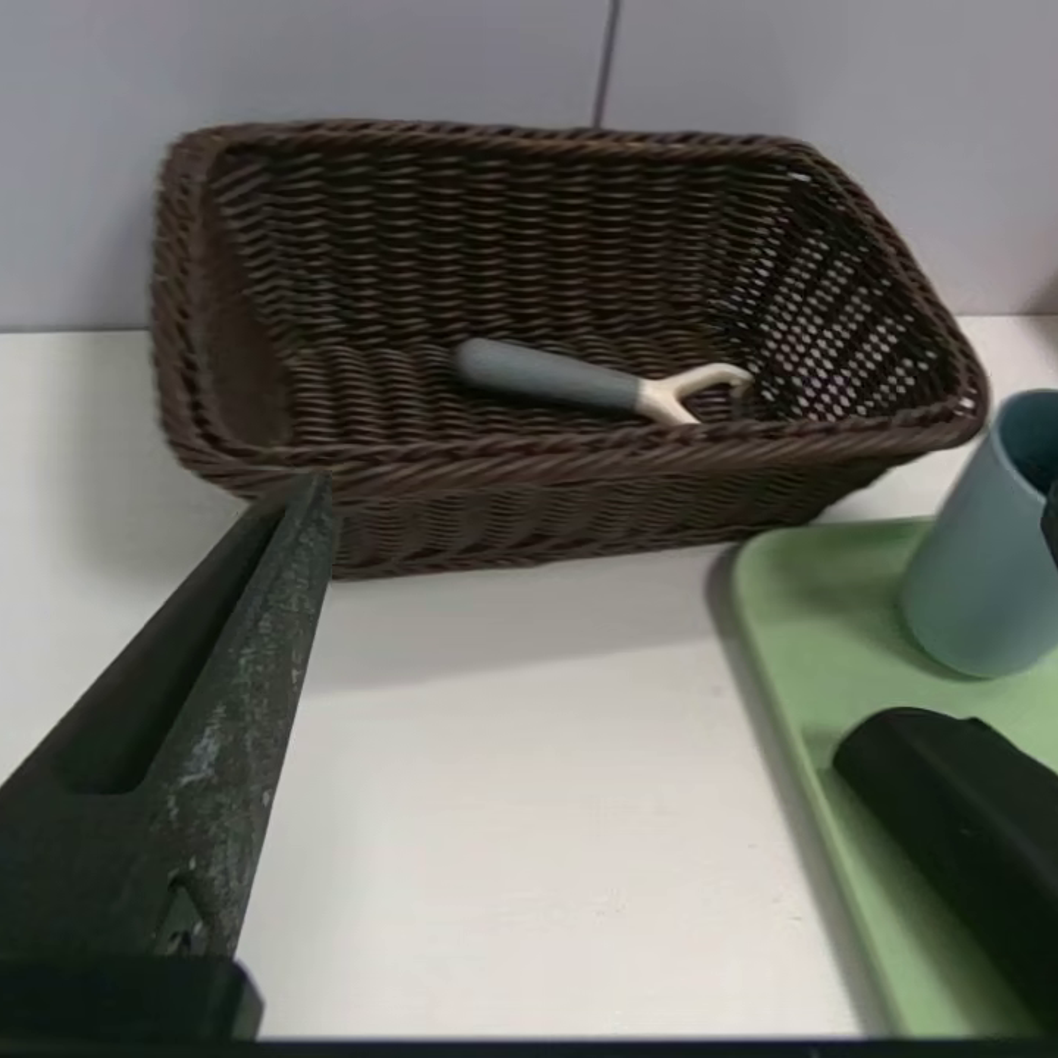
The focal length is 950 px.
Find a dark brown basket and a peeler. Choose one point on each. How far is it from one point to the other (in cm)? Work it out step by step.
Dark brown basket: at (369, 240), depth ≈ 42.0 cm
Peeler: at (500, 365), depth ≈ 42.4 cm
Offset across the image ≈ 8.0 cm
Depth offset = 42.4 - 42.0 = 0.4 cm
Straight-line distance = sqrt(offset across the image^2 + depth offset^2) = sqrt(8.0^2 + 0.4^2) = 8.0 cm
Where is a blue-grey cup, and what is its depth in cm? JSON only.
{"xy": [989, 614], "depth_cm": 36.0}
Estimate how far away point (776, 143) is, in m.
0.45
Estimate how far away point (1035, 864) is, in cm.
29.0
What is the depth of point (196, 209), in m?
0.35
